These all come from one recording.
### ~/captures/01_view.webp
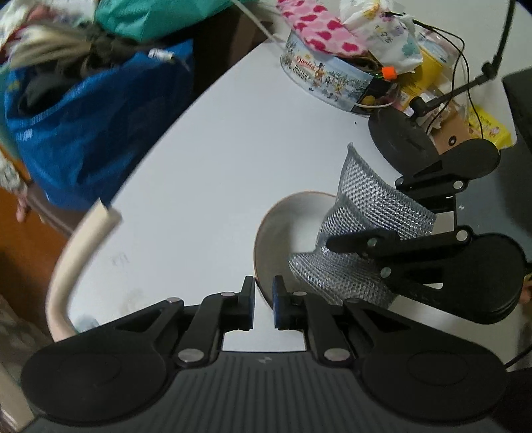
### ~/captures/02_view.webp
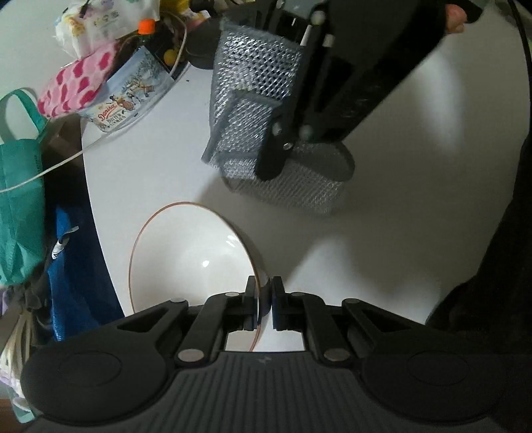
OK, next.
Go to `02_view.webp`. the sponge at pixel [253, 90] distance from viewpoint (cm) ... 12
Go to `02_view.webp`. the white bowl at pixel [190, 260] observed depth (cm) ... 19
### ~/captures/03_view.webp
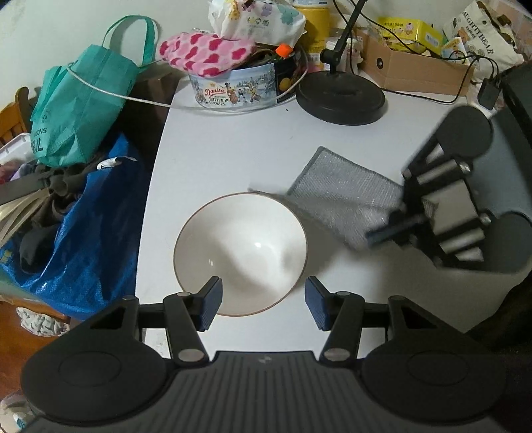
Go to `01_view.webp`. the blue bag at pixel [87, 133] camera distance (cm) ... 28
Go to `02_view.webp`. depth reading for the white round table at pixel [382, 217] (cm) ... 18
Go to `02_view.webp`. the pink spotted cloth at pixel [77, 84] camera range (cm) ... 24
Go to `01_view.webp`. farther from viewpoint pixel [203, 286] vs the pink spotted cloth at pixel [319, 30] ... pink spotted cloth at pixel [319, 30]
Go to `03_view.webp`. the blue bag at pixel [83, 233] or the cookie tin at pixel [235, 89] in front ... blue bag
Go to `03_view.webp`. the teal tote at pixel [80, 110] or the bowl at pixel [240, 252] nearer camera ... bowl
